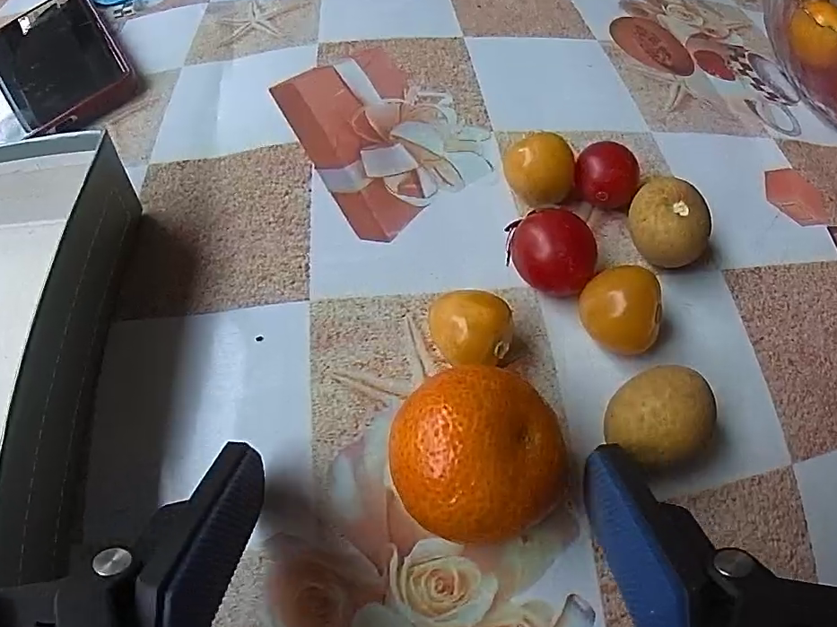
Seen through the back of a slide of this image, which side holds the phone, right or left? right
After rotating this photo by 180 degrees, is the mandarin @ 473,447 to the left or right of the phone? left
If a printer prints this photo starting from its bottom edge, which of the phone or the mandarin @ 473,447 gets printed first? the mandarin
